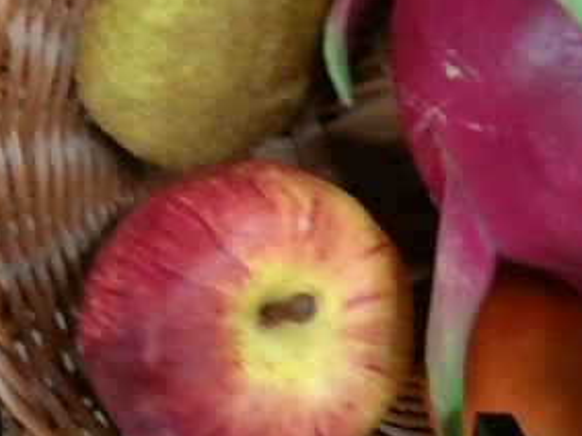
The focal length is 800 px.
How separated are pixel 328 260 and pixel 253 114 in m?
0.039

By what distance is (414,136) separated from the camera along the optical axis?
0.152 metres

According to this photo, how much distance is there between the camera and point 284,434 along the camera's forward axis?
0.164 metres

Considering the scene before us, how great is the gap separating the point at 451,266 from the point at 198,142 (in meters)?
0.064

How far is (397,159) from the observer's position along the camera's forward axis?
0.716ft

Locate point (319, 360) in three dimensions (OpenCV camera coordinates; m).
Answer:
(0.006, 0.029, 0.164)

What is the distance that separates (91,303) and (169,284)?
20 millimetres

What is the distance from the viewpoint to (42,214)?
0.188 metres

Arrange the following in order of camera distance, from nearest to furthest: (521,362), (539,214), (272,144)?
(539,214)
(521,362)
(272,144)

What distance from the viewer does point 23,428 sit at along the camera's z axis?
180 mm

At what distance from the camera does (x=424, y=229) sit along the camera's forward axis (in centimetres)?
22.2

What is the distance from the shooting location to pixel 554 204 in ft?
0.439

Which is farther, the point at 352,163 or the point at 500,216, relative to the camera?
the point at 352,163

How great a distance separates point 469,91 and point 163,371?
0.080 metres

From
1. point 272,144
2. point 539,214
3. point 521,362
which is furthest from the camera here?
point 272,144

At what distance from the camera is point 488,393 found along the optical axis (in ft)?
0.527

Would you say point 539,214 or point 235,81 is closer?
point 539,214

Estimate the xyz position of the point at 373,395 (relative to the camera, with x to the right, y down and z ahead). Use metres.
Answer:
(0.017, 0.037, 0.170)

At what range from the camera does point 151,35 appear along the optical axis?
0.540 feet

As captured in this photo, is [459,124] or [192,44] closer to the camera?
[459,124]

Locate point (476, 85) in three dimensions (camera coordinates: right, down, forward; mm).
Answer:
(31, -22, 133)

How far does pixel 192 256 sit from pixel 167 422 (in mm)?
34

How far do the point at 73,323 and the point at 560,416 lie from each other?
0.367ft
